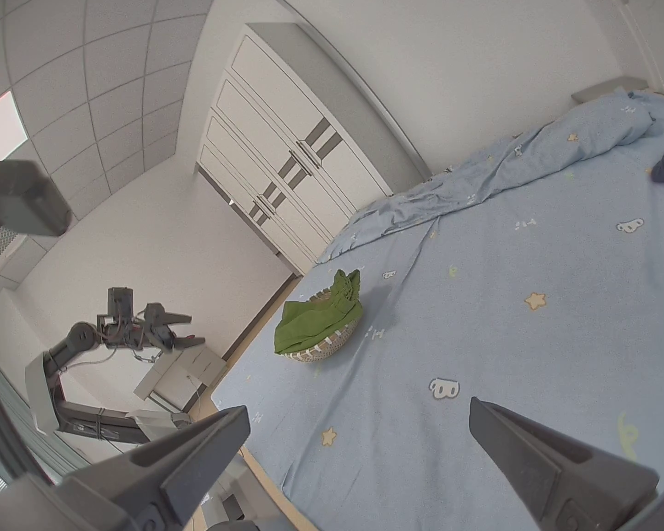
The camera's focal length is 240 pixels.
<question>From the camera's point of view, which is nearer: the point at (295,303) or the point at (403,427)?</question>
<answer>The point at (403,427)</answer>
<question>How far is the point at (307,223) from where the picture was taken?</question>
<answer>2.165m</answer>
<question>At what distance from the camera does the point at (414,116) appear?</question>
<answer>1.527m</answer>
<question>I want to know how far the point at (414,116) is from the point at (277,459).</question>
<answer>1.985m</answer>
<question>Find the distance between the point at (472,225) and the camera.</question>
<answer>0.601m</answer>
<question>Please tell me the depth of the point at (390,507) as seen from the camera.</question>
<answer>0.201m</answer>
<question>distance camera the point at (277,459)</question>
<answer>0.401m</answer>
